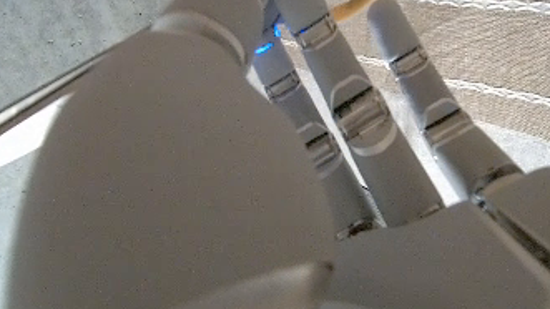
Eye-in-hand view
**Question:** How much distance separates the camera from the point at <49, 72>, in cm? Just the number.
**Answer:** 87

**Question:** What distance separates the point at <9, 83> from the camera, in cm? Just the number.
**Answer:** 83

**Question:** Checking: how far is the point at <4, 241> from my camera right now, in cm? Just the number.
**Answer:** 94

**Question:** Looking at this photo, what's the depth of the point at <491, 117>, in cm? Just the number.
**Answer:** 49

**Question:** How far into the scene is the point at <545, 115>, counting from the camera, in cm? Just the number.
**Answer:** 43

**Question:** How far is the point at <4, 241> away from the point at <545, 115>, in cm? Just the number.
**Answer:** 111

